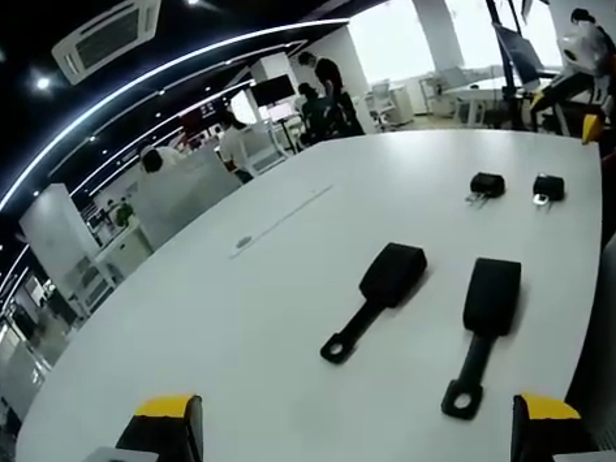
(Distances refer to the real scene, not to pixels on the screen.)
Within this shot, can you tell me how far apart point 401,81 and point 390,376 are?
5.10m

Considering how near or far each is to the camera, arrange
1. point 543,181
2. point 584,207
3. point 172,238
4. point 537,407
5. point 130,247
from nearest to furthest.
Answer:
point 537,407 < point 584,207 < point 543,181 < point 172,238 < point 130,247

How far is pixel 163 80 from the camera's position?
4.15 m

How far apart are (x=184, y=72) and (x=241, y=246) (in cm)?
540.4

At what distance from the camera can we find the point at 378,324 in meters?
0.27

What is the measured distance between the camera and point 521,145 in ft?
1.59

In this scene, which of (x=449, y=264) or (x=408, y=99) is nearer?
(x=449, y=264)

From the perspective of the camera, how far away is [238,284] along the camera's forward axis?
0.47 meters

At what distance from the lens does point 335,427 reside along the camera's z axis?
0.19 metres

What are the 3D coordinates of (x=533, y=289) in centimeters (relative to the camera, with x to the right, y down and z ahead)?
(22.4, 5.4, 20.5)

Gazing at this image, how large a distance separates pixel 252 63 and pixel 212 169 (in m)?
5.67

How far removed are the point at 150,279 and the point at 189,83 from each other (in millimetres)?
5774

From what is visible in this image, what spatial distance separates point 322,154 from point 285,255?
2.189 ft

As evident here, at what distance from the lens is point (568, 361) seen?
12.9cm

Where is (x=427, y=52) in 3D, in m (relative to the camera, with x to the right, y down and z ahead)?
(1.769, -3.014, 3.535)

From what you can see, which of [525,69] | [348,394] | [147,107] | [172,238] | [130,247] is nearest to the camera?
[348,394]

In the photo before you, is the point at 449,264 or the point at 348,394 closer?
the point at 348,394

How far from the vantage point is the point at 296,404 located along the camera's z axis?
22.7 centimetres

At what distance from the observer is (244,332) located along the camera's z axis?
0.35 metres

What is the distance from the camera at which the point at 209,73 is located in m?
4.99

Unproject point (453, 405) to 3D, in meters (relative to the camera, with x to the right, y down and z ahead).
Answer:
(0.107, 0.133, 0.157)

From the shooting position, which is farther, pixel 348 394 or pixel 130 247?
pixel 130 247

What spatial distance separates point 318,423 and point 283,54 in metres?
6.71
